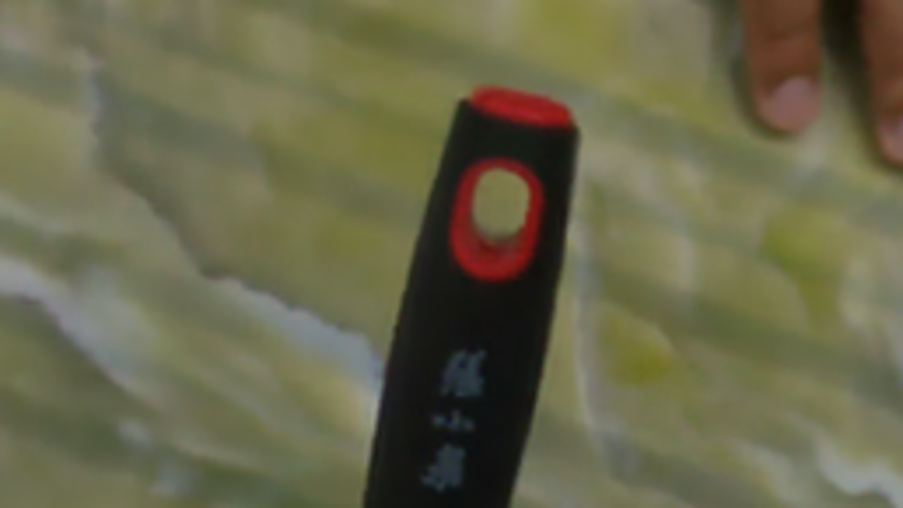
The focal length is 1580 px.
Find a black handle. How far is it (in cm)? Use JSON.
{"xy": [467, 359], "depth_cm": 25.0}
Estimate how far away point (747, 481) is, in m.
0.390
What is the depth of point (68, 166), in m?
0.394
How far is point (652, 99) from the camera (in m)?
0.394
